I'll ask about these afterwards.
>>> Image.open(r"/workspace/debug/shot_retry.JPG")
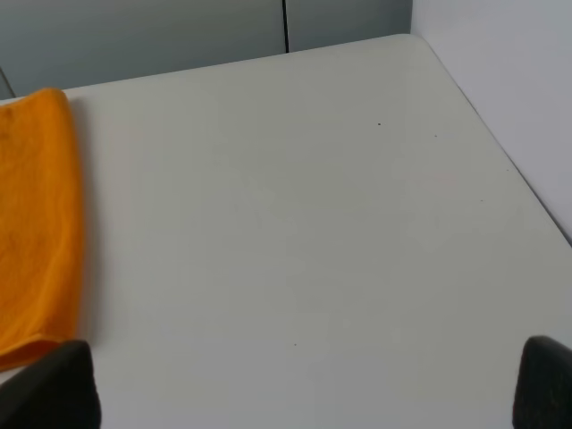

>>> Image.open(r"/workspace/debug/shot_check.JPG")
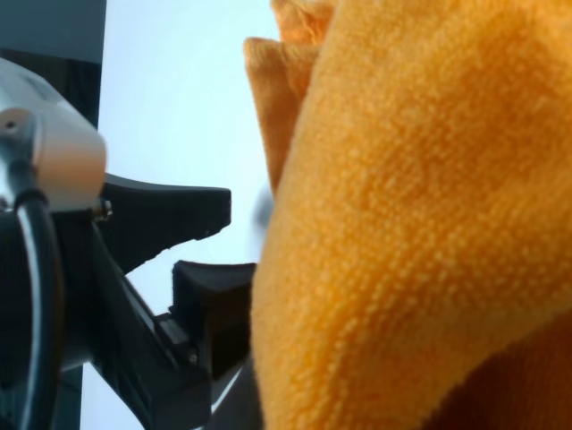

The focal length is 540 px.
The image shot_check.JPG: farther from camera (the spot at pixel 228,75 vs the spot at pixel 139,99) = spot at pixel 139,99
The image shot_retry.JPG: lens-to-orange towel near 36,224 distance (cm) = 49.0
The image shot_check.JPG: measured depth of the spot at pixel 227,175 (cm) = 26.7
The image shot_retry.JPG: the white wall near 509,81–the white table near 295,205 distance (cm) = 23.3
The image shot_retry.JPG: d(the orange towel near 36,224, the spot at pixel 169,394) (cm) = 21.3
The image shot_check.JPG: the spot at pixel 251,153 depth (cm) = 24.9
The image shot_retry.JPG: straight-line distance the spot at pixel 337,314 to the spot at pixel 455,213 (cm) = 15.0
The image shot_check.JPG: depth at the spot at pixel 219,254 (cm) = 27.9
